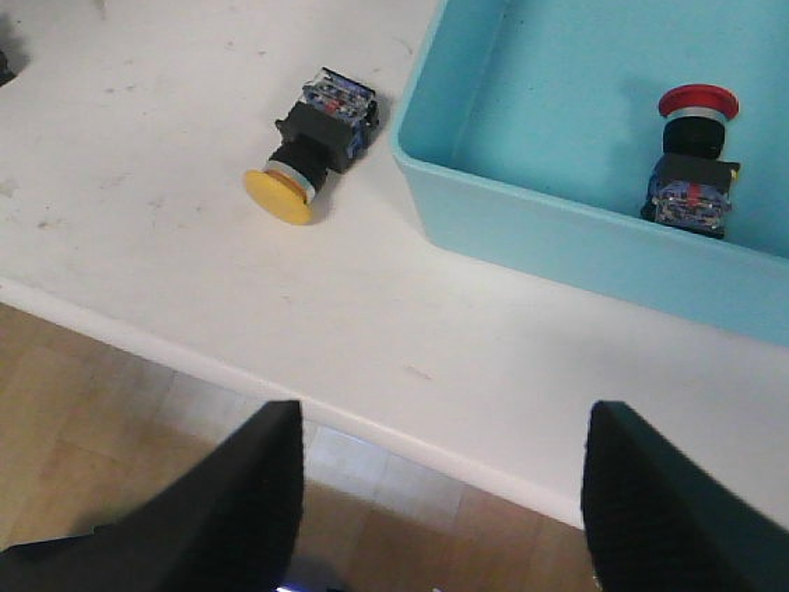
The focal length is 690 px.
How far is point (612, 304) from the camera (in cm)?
34.9
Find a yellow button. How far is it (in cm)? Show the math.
Pixel: (274, 192)
Opposite edges: (247, 174), (311, 216)
Size in the image = sqrt((311 - 247)**2 + (216 - 174)**2) = 77 px
Physical size ~ 3.7 cm
Distance = focal length * physical size / size in the image = 690 * 3.7 / 77 = 33.2 cm
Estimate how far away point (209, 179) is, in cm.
37.3
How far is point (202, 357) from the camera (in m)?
0.34
